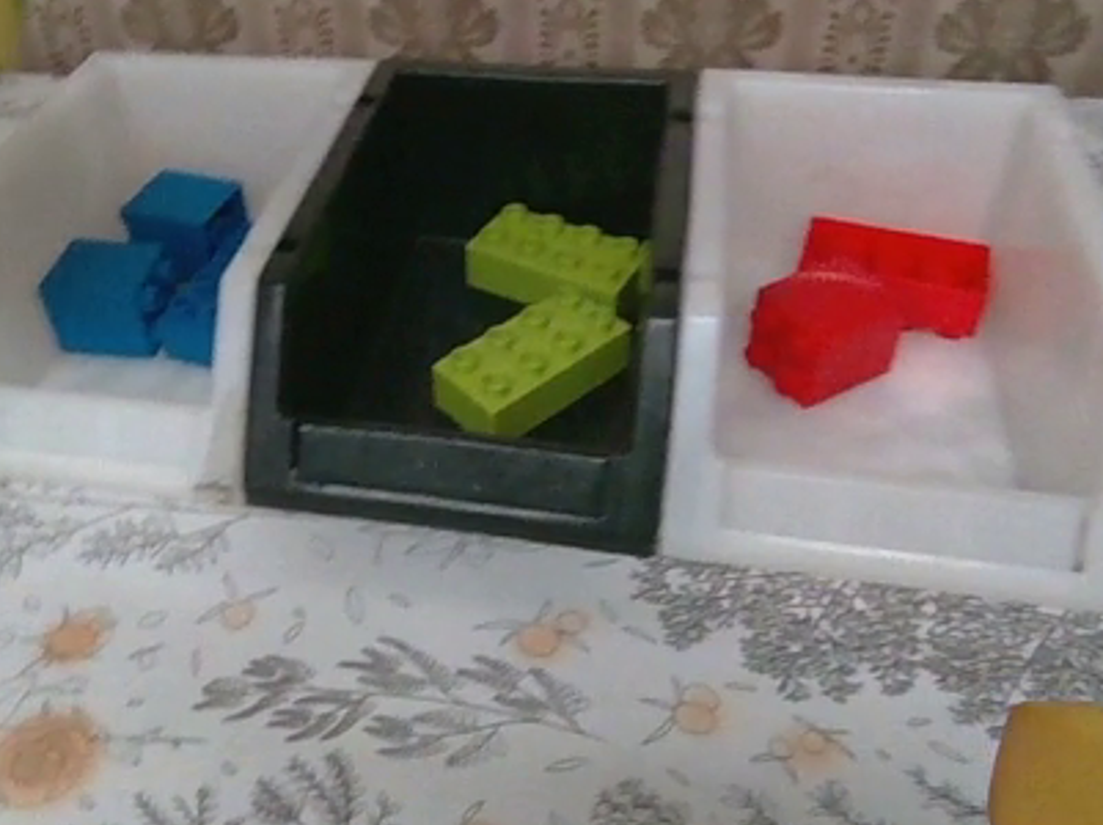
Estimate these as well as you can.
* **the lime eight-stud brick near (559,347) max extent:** 6.7 centimeters
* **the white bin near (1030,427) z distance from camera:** 32.9 centimeters
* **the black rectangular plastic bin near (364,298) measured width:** 11.8 centimeters
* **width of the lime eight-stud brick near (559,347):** 3.5 centimeters
